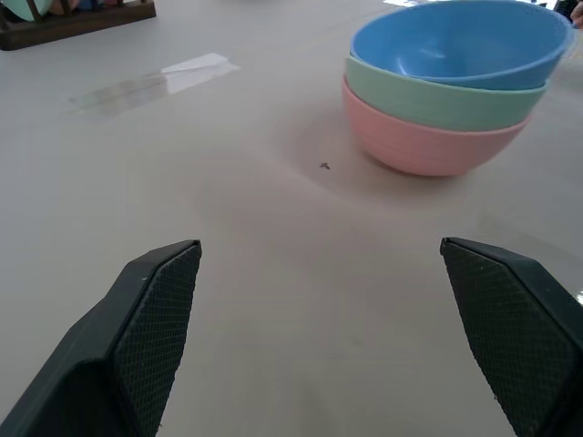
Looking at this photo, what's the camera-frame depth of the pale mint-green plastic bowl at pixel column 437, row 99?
Approx. 7.9 inches

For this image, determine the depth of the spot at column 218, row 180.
Approx. 10.0 inches

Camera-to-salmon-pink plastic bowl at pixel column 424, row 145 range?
Approx. 8.8 inches

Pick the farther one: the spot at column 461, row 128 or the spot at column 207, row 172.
The spot at column 207, row 172

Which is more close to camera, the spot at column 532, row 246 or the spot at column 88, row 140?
The spot at column 532, row 246

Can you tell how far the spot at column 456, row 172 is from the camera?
Approx. 9.5 inches

